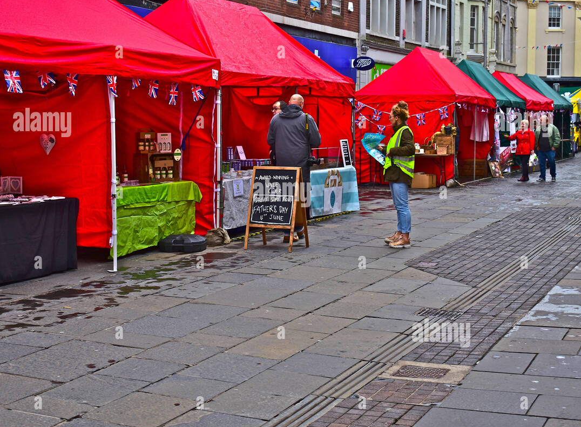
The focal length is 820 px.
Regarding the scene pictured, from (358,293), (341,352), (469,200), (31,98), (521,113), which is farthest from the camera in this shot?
(521,113)

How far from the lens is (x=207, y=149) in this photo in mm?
12368

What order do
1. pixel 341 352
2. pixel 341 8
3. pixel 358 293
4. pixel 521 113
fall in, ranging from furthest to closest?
1. pixel 521 113
2. pixel 341 8
3. pixel 358 293
4. pixel 341 352

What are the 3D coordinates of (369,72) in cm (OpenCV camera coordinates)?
(280, -498, 2904)

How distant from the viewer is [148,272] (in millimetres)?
10103

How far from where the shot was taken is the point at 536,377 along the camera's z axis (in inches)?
234

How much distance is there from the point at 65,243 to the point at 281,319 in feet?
11.5

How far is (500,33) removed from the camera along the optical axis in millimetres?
50044

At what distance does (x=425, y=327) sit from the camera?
298 inches

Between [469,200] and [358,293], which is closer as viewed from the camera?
[358,293]

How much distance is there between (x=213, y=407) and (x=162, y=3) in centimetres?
1299

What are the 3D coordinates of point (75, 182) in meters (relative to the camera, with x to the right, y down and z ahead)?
(-2.80, -0.40, 10.63)

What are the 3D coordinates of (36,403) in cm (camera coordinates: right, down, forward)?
(-167, 125, 537)

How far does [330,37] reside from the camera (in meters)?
25.5

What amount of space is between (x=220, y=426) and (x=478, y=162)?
2262 cm

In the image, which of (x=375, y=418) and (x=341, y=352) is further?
(x=341, y=352)

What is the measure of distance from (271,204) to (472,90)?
13552mm

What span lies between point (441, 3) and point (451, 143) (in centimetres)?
1682

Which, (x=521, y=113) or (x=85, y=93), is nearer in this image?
(x=85, y=93)

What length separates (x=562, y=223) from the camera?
1512 cm

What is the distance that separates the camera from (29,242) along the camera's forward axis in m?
9.40

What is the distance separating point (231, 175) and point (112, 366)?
7.27 m

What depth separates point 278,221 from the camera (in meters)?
11.8
